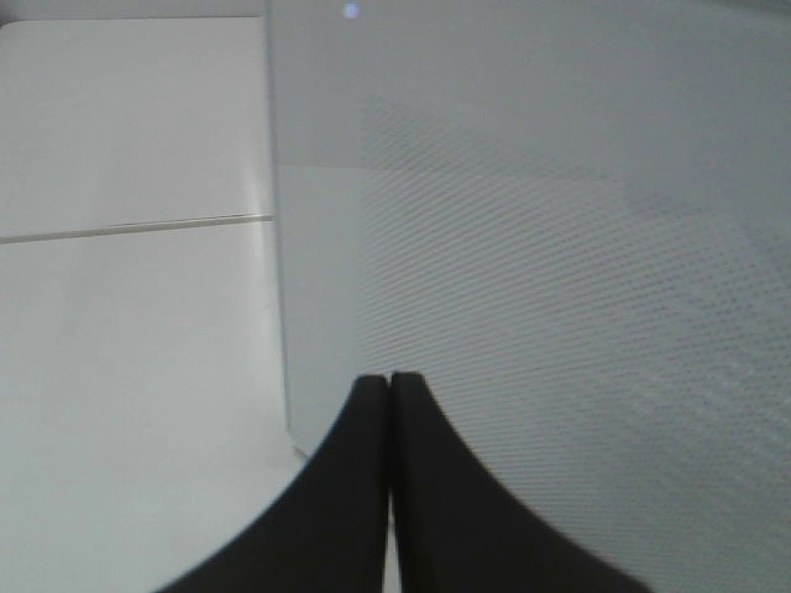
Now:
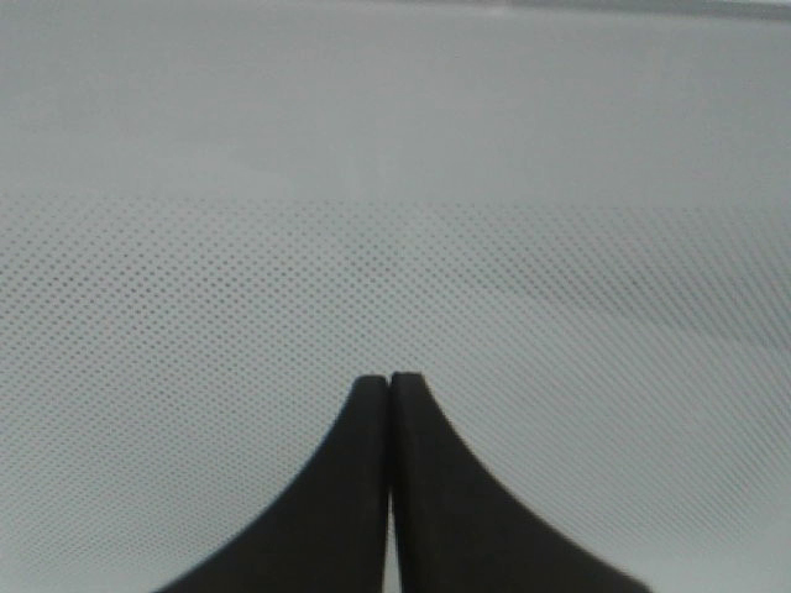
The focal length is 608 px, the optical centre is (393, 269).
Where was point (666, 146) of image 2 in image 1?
out of view
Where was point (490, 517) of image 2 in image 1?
on the gripper
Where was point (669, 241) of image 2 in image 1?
out of view
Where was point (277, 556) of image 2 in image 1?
on the gripper
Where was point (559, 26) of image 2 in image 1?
out of view
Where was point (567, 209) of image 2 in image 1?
out of view
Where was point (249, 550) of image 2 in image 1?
on the gripper
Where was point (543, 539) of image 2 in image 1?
on the gripper
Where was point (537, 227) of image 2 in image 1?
out of view
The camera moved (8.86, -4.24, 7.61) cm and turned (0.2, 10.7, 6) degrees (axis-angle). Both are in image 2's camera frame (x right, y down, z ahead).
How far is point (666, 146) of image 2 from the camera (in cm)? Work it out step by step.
Same point in image 1: out of view, so can't triangulate
Depth by eye ≈ 27.8 cm
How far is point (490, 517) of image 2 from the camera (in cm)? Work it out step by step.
Same point in image 1: it moves with the camera, so can't triangulate
Depth by eye ≈ 7.1 cm
